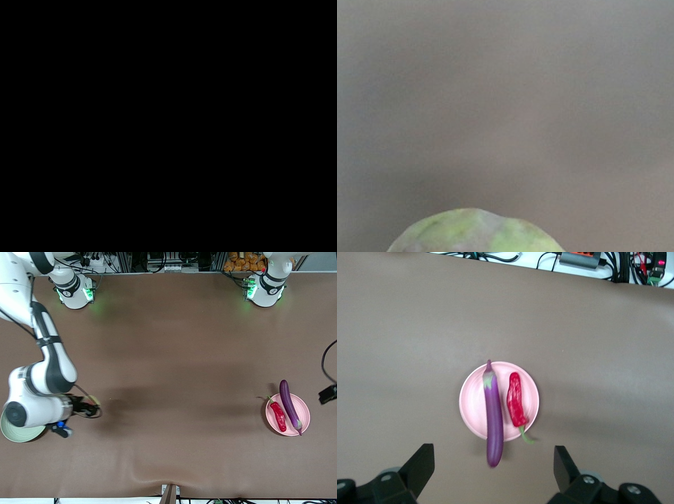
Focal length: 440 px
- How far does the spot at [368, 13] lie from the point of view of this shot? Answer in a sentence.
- The camera's distance to the spot at [368, 13] comes out to 243 millimetres.
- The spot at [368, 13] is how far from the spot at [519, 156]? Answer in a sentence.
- The direct distance between the spot at [519, 156] and the spot at [368, 13] works out to 118 millimetres.
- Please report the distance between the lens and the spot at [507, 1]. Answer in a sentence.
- The estimated depth of the spot at [507, 1] from the camera is 242 millimetres.
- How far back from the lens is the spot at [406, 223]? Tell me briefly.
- The depth at the spot at [406, 223] is 288 millimetres.
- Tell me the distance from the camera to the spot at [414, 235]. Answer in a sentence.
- The camera's distance to the spot at [414, 235] comes out to 141 millimetres.
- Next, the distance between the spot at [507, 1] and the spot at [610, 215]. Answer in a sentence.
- The distance of the spot at [507, 1] from the spot at [610, 215] is about 150 millimetres.
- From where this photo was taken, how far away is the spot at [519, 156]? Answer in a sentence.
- Relative to the camera, the spot at [519, 156] sits at a depth of 272 millimetres.
